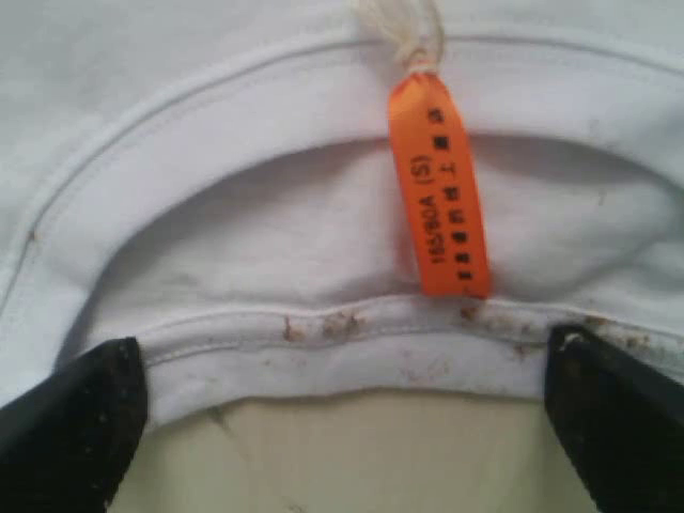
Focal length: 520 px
The orange neck tag stays put; if you carried the white T-shirt near (200, 202) there, would you move it right or left across the image?
right
So the gripper opens to 3 cm. Is the orange neck tag too wide for it? Reply YES or NO.
NO
